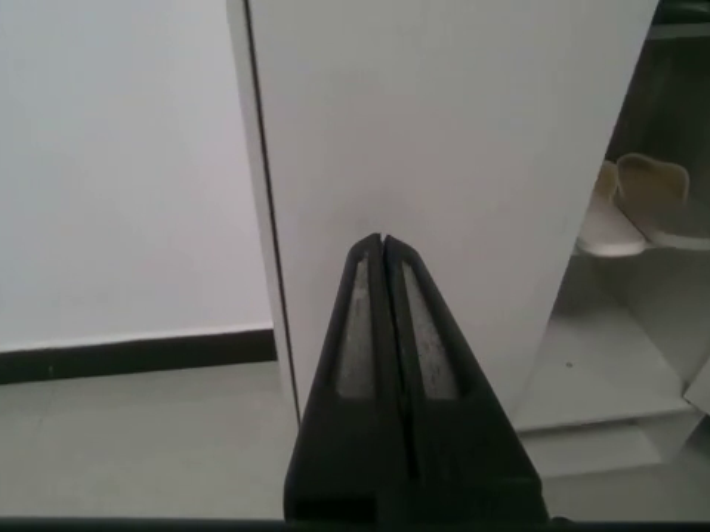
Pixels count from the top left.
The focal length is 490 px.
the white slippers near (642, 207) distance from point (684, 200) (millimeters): 51
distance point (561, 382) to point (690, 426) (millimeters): 154
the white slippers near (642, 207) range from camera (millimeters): 480
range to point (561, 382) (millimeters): 563
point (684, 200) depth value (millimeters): 493
